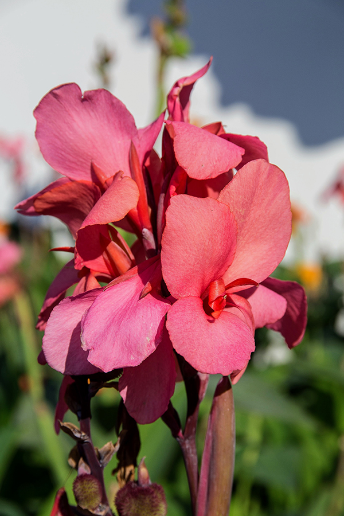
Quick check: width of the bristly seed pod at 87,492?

0.020 meters

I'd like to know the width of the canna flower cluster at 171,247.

0.136 meters

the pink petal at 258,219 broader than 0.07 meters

no

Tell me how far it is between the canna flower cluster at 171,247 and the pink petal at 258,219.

0.059 meters

